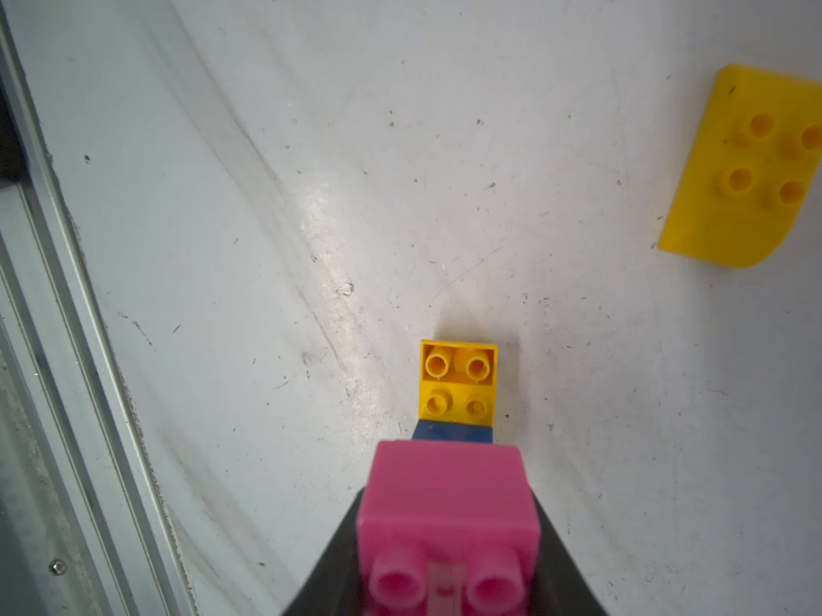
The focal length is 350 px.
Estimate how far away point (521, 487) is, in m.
0.07
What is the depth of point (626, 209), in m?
0.14
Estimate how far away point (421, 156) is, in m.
0.15
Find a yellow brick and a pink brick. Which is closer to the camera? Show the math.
Yellow brick: at (772, 114), depth ≈ 11.2 cm
Pink brick: at (447, 518), depth ≈ 6.2 cm
Compare the depths: 6.2 < 11.2
Closer to the camera: pink brick
